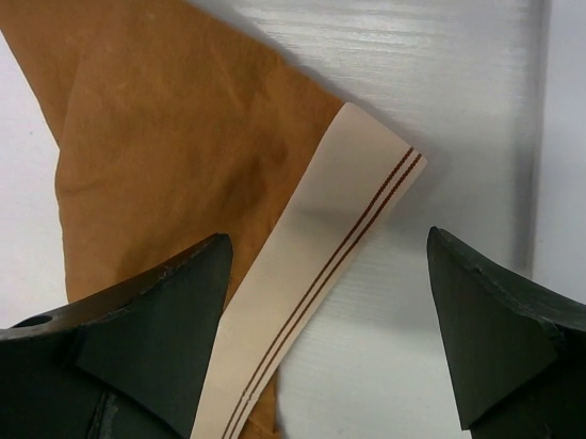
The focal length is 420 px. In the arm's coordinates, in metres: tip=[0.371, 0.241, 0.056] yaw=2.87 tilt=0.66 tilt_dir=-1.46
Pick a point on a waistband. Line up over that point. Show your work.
Waistband: at (341, 205)
Where the gripper would land: (344, 220)
Offset right in the picture ≈ -0.002 m
Offset up in the picture ≈ 0.007 m
Picture right, in the arm's axes = (cos(yaw), sin(yaw)) = (cos(2.87), sin(2.87)) = (-0.963, 0.268)
Picture up, in the arm's axes = (-sin(yaw), cos(yaw)) = (-0.268, -0.963)
Move = offset right × picture right + offset up × picture up = -0.002 × (-0.963, 0.268) + 0.007 × (-0.268, -0.963) = (0.000, -0.007) m
Target = tip + move = (0.371, 0.241) + (0.000, -0.007) = (0.371, 0.234) m
Distance to move = √(0.000² + (-0.007)²) = 0.007 m
Already lined up (within 0.02 m)? 0.007 < 0.02, so yes
